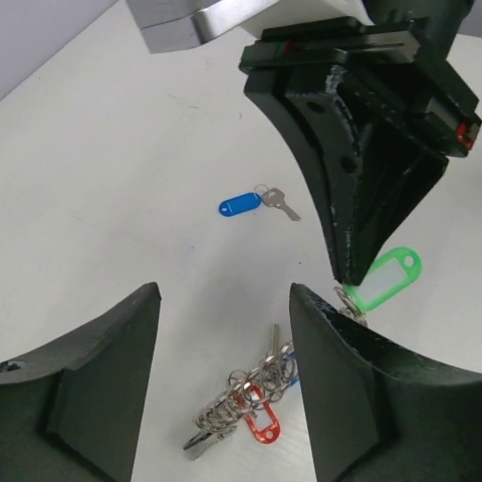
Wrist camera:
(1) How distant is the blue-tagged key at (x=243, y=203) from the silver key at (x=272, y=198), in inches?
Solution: 1.3 in
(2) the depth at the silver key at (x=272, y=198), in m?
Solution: 0.440 m
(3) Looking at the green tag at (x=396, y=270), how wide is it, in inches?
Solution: 0.9 in
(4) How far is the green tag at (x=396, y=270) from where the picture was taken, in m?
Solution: 0.219 m
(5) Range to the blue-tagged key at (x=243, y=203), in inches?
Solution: 17.2 in
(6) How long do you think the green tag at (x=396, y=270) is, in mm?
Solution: 44 mm
